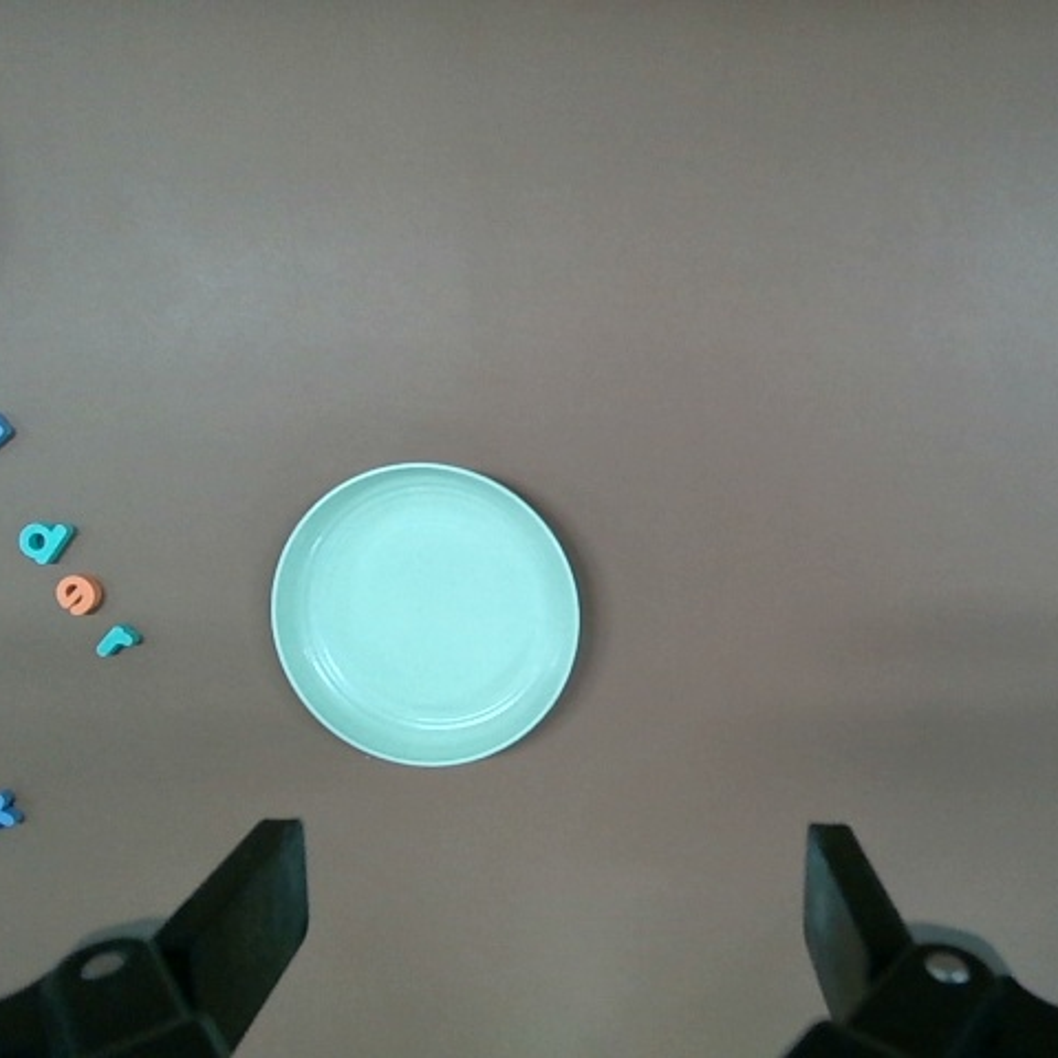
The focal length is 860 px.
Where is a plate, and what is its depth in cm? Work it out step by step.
Position in the image: (426, 607)
Opposite edges: (272, 614), (578, 614)
Size in pixels = 578 - 272 = 306 px
True size ≈ 19.8 cm
Depth = focal length × true size / size in pixels = 860 × 19.8 / 306 = 55.6 cm
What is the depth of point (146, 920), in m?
0.606
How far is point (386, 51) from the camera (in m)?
0.522
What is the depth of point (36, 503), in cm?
56.6
